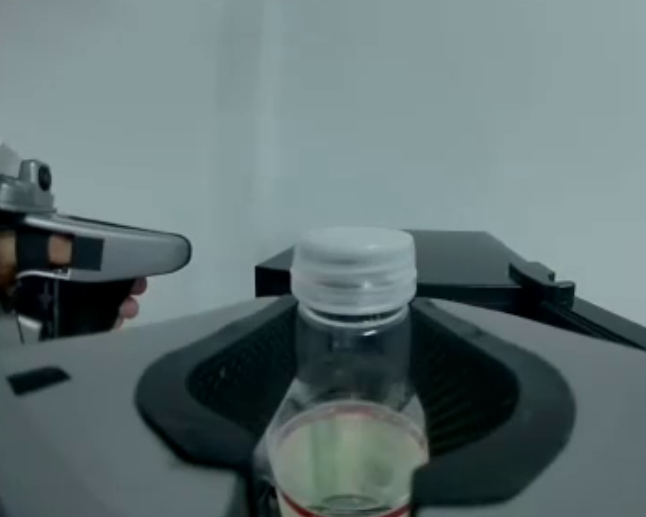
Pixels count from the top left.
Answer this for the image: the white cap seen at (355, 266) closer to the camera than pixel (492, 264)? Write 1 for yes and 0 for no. 1
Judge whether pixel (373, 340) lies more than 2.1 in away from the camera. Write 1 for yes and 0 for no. 1
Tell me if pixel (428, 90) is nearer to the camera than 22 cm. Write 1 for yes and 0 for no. 0
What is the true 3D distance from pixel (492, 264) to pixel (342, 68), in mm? Straight line: 558 mm.
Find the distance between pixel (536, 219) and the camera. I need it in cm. Around 52.8 cm.
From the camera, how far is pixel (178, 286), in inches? 26.8 in or so.
